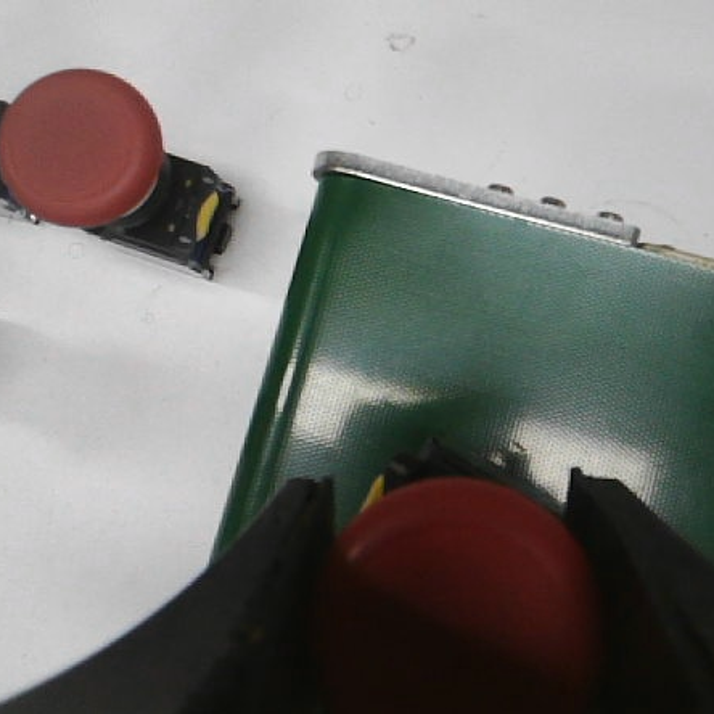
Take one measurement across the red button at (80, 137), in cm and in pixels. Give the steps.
Real span ≈ 3.7 cm
Edges: (80, 69), (80, 225)
Span in pixels = 225 − 69 = 156 px
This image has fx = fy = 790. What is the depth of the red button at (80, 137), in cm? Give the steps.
Depth = focal length × real span / span in pixels = 790 × 3.7 / 156 = 18.7 cm
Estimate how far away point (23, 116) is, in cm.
18.7
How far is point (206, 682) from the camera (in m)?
0.069
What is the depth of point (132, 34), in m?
0.269
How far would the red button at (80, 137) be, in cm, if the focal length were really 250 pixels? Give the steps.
Depth = focal length × real span / span in pixels = 250 × 3.7 / 156 = 5.9 cm
